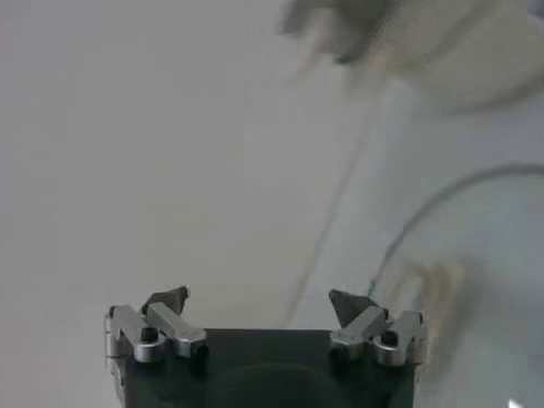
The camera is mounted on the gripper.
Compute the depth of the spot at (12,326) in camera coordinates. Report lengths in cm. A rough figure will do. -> approximately 60 cm
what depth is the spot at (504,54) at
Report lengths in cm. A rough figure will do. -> approximately 30 cm
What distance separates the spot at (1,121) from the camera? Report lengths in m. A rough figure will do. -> approximately 0.57 m
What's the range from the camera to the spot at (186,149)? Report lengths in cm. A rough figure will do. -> approximately 62 cm
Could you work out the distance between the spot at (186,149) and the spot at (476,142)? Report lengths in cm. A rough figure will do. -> approximately 43 cm
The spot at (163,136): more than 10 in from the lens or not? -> yes
